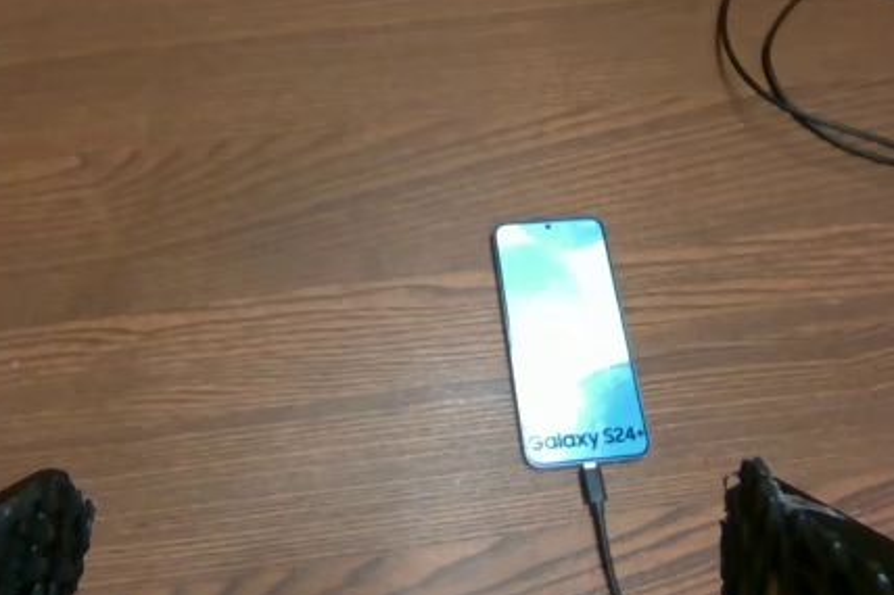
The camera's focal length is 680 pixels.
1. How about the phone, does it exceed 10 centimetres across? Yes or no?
No.
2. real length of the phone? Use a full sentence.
At its longest, the phone measures roughly 15.7 centimetres.
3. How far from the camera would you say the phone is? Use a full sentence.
The phone is at a depth of 42.2 centimetres.
